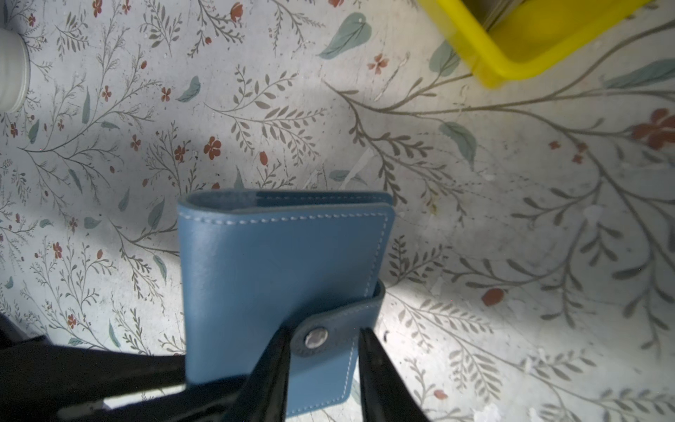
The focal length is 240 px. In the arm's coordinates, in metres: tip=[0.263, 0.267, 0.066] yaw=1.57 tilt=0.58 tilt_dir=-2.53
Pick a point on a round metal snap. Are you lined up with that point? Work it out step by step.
Round metal snap: at (317, 336)
Spot straight below the gripper: (328, 342)
Gap right in the image ~ -0.003 m
Gap up in the image ~ 0.005 m
Image right, in the arm's axes = (cos(yaw), sin(yaw)) = (cos(1.57), sin(1.57)) = (0.001, 1.000)
Image up, in the arm's axes = (-sin(yaw), cos(yaw)) = (-1.000, 0.001)
Move = gap right * image right + gap up * image up = -0.003 * (0.001, 1.000) + 0.005 * (-1.000, 0.001) = (-0.005, -0.003) m
Target = tip + move = (0.263, 0.267) + (-0.005, -0.003) = (0.258, 0.264) m
Length of the move = sqrt((-0.005)**2 + (-0.003)**2) = 0.006 m
Lined up (within 0.02 m)? 0.006 < 0.02, so yes
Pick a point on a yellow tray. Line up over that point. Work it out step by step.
Yellow tray: at (547, 28)
Spot straight below the gripper: (328, 342)
Gap right in the image ~ 0.089 m
Gap up in the image ~ 0.128 m
Image right, in the arm's axes = (cos(yaw), sin(yaw)) = (cos(1.57), sin(1.57)) = (0.001, 1.000)
Image up, in the arm's axes = (-sin(yaw), cos(yaw)) = (-1.000, 0.001)
Move = gap right * image right + gap up * image up = 0.089 * (0.001, 1.000) + 0.128 * (-1.000, 0.001) = (-0.128, 0.089) m
Target = tip + move = (0.263, 0.267) + (-0.128, 0.089) = (0.135, 0.356) m
Length of the move = sqrt((-0.128)**2 + 0.089**2) = 0.156 m
Lined up already (within 0.02 m)? 0.156 >= 0.02, so no
